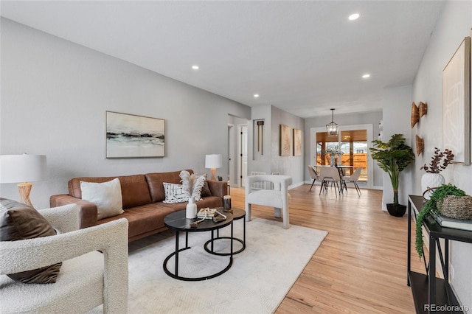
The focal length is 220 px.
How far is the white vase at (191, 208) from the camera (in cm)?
224.8
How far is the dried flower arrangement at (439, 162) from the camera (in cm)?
160.9
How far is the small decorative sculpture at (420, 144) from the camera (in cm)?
298.4
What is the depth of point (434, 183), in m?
1.588
